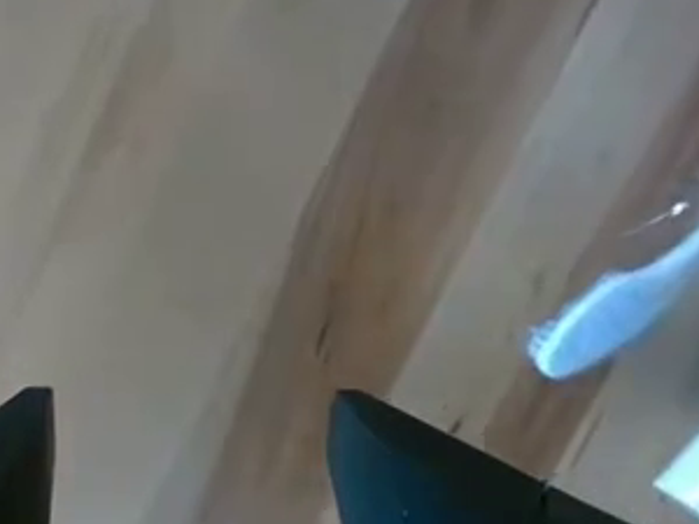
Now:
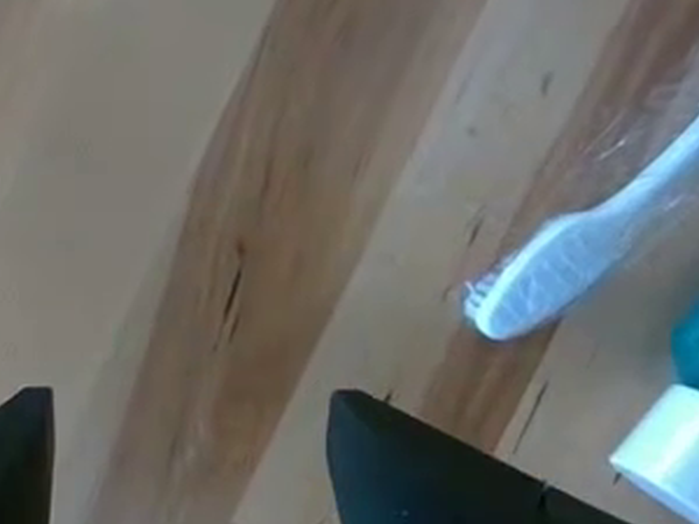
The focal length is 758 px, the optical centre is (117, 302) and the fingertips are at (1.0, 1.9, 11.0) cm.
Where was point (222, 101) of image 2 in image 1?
[322, 158]
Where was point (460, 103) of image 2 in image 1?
[528, 171]
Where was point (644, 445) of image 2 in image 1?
[683, 473]
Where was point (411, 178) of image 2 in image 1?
[484, 232]
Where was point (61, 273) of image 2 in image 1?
[177, 303]
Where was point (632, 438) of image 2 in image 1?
[673, 467]
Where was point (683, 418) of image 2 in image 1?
out of view
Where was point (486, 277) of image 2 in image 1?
[547, 323]
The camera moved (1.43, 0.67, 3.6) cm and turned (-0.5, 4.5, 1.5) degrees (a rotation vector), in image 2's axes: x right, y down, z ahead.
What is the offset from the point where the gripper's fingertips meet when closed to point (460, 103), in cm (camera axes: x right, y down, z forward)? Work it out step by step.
Match in image 1: (528, 171)
Lens distortion: small
Corrected for the turn = (528, 171) rotated by (0.5, -4.5, -1.5) degrees = (451, 160)
Parallax in y = 160 - 103 = 57 px
Pixels from centre = 160 - 302 = -142 px
Depth = (focal length * move down - pixels from centre * move ahead) / parallax = (758 * 0.67 - (-142) * 3.6) / 57 = (507.86 - (-511.2)) / 57 = 1019.06 / 57 = 17.9 cm
Right of the camera = (x - centre x) * depth / focal length = (460 - 117) * 17.9 / 758 = 8.1 cm
Down from the camera = (y - centre y) * depth / focal length = (103 - 302) * 17.9 / 758 = -4.7 cm
From the fingertips = (right, down, depth) - fingertips = (8.1, -4.7, 17.9) - (1.0, 1.9, 11.0) = (7.1, -6.6, 6.9) cm
Is that point where the fingertips would close? no
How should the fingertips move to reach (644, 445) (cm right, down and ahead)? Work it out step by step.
Match in image 1: (683, 473)
Lens distortion: small
Corrected for the turn = (683, 473) rotated by (0.5, -4.5, -1.5) degrees = (598, 444)
Parallax in x = 598 - 644 = -46 px
Pixels from centre = 598 - 117 = 481 px
Depth = (focal length * move right - pixels from centre * move ahead) / parallax = (758 * 1.43 - 481 * 3.6) / (-46) = (1083.94 - 1731.6) / (-46) = -647.66 / (-46) = 14.1 cm
Right of the camera = (x - centre x) * depth / focal length = (644 - 117) * 14.1 / 758 = 9.8 cm
Down from the camera = (y - centre y) * depth / focal length = (445 - 302) * 14.1 / 758 = 2.7 cm
From the fingertips = (right, down, depth) - fingertips = (9.8, 2.7, 14.1) - (1.0, 1.9, 11.0) = (8.8, 0.8, 3.1) cm
Is that point where the fingertips would close? no
